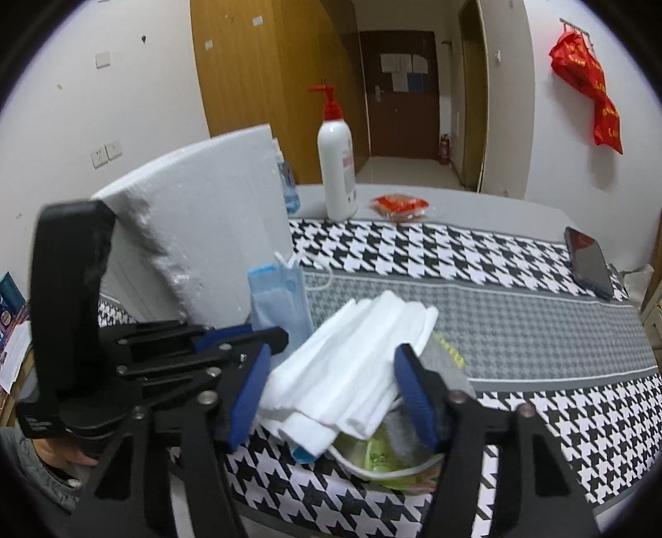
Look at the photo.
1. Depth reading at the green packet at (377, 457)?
~103 mm
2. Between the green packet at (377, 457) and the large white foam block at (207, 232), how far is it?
~182 mm
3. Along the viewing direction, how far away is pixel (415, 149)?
~3224 mm
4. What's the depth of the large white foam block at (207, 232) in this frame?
~170 mm
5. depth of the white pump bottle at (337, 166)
~312 mm
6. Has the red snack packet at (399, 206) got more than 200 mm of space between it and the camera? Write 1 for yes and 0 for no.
1
